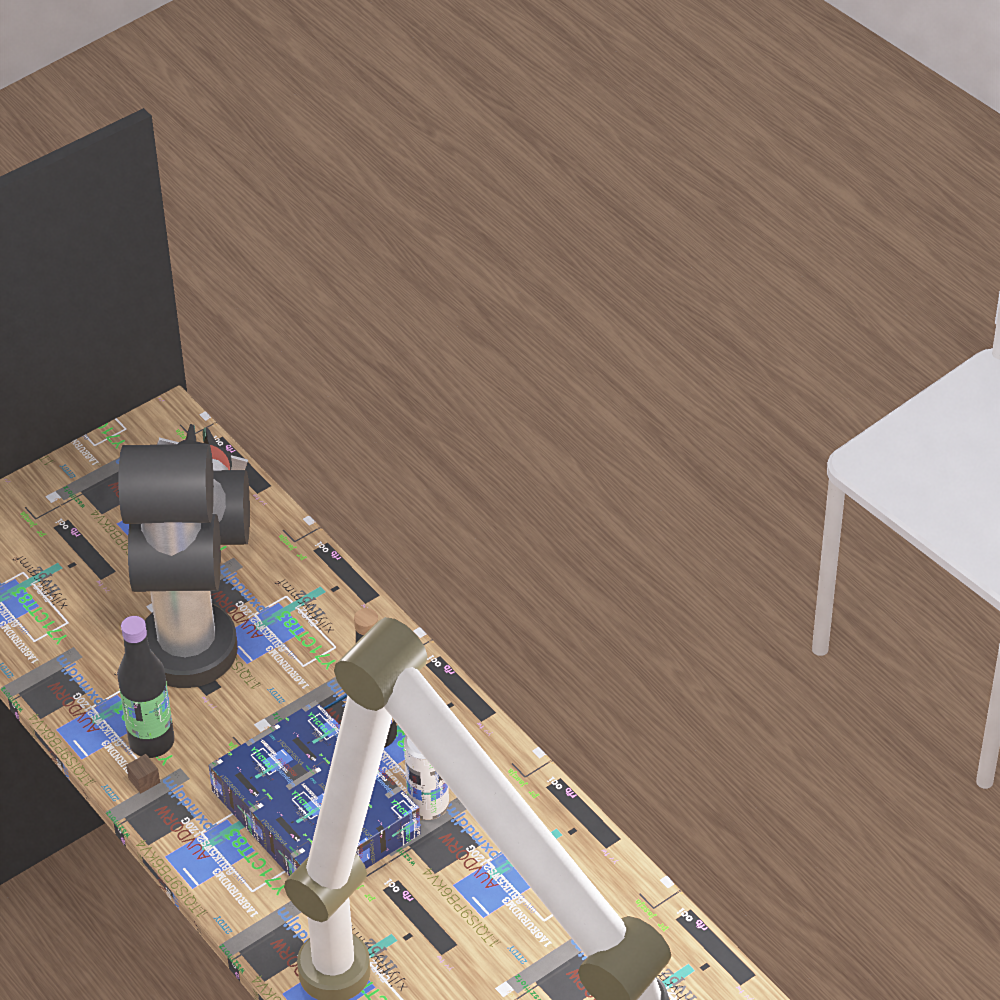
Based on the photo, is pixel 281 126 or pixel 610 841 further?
pixel 281 126

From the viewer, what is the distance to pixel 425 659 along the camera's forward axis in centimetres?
308.5

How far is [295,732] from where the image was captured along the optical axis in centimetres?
380.0

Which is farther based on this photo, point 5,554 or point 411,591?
point 411,591

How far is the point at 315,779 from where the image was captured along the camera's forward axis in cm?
374.8

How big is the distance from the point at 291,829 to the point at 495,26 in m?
2.93

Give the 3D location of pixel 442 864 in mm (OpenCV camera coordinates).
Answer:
(-72, 458, 3726)

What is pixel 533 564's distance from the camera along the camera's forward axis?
17.123 ft

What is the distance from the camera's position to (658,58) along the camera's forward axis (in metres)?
6.17

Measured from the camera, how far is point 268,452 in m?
5.41

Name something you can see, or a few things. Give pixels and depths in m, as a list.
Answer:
- bottle (144, 693): 3.751 m

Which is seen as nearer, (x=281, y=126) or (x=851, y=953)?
(x=851, y=953)

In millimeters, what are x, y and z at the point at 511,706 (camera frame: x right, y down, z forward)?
(19, 349, 5003)

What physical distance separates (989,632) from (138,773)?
72.86 inches

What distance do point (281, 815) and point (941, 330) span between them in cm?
231.0

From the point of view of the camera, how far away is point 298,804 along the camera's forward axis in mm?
3722

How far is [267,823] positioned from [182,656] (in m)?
0.32

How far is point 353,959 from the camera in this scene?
3585mm
